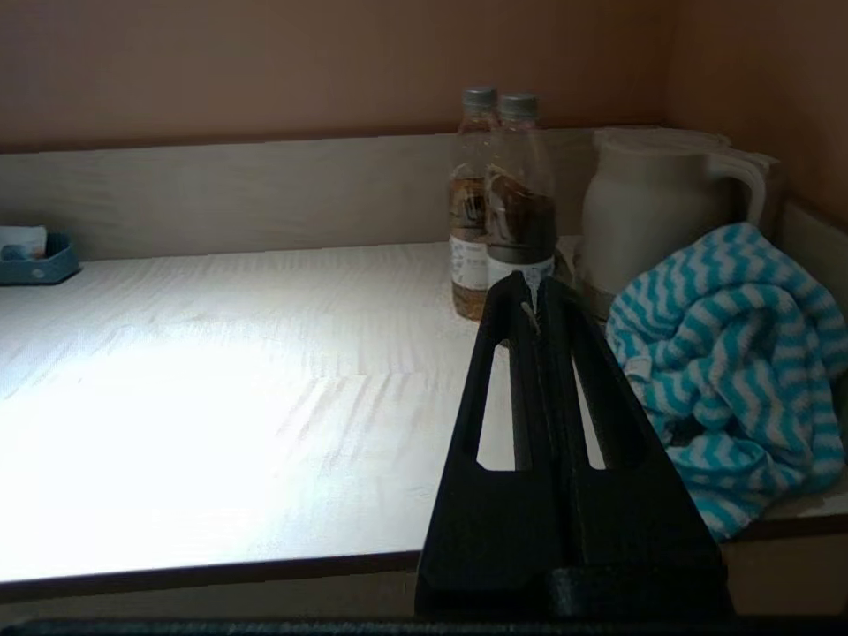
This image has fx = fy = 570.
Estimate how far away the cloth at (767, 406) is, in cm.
39.8
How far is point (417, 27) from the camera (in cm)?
69.6
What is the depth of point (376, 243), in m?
0.81
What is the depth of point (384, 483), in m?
0.41
